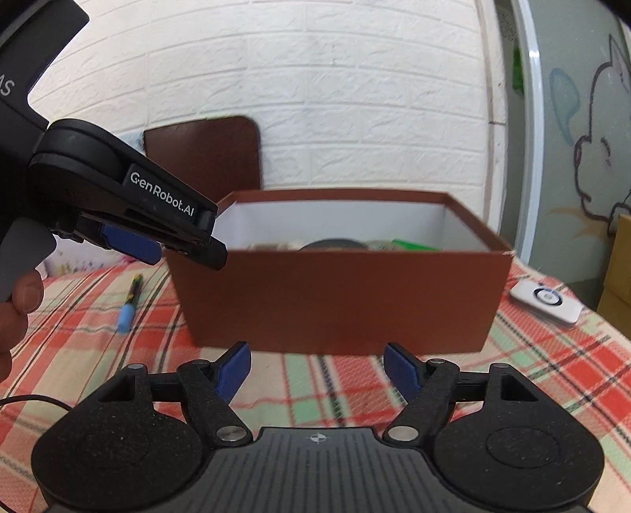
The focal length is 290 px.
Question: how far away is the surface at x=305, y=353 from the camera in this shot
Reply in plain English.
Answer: The distance from the camera to the surface at x=305, y=353 is 25.5 cm.

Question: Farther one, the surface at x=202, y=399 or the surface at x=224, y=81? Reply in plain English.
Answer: Of the surface at x=202, y=399 and the surface at x=224, y=81, the one with the larger depth is the surface at x=224, y=81.

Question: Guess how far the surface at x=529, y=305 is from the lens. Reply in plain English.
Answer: The camera is separated from the surface at x=529, y=305 by 27.4 cm.

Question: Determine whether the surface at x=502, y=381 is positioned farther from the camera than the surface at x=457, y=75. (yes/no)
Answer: no

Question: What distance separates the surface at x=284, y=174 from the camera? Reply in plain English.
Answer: The image puts the surface at x=284, y=174 at a depth of 49.6 cm.

